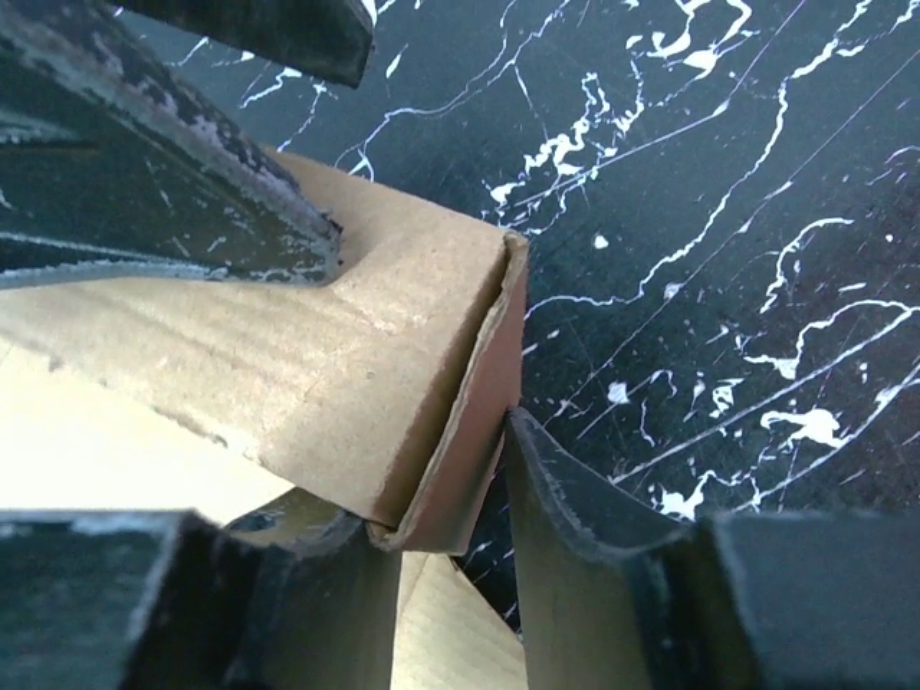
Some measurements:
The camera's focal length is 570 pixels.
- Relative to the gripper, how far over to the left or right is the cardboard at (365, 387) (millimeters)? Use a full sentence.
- Centering the tool tip on the cardboard at (365, 387) calls for a sideways translation of 13 millimetres to the left.
